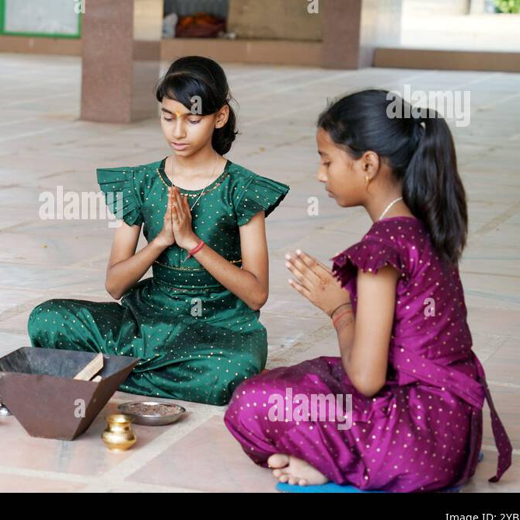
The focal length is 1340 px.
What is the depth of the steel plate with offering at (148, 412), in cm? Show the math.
Endpoints: (119, 412), (186, 412)
Actual span ≈ 19.1 cm
Span in pixels = 186 − 119 = 67 px
Depth = focal length × actual span / span in pixels = 1340 × 19.1 / 67 = 382.0 cm
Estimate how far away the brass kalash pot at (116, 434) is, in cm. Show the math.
Endpoints: (118, 413), (118, 451)
Actual span ≈ 9.9 cm
Span in pixels = 451 − 413 = 38 px
Depth = focal length × actual span / span in pixels = 1340 × 9.9 / 38 = 349.1 cm
